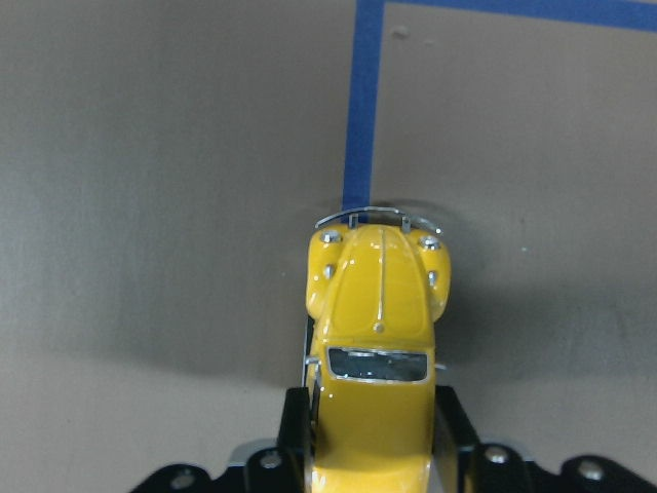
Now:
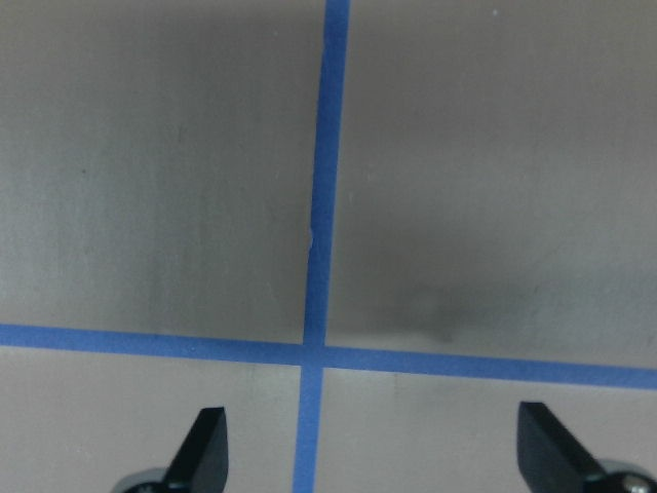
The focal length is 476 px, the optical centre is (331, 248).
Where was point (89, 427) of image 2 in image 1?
out of view
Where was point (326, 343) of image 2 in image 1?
out of view
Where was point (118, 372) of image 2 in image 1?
out of view
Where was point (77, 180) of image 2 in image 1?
[60, 425]
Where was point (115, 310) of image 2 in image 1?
out of view
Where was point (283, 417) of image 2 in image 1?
out of view
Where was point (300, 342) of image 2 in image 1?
out of view
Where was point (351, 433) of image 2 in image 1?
out of view
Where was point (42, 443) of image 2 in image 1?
out of view
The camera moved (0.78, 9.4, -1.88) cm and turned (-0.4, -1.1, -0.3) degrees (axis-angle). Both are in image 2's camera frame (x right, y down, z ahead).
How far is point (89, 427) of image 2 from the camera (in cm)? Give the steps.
Match in image 1: out of view, so can't triangulate
Estimated depth: about 21.3 cm
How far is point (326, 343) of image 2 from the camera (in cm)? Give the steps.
Match in image 1: out of view, so can't triangulate
Estimated depth: about 21.1 cm
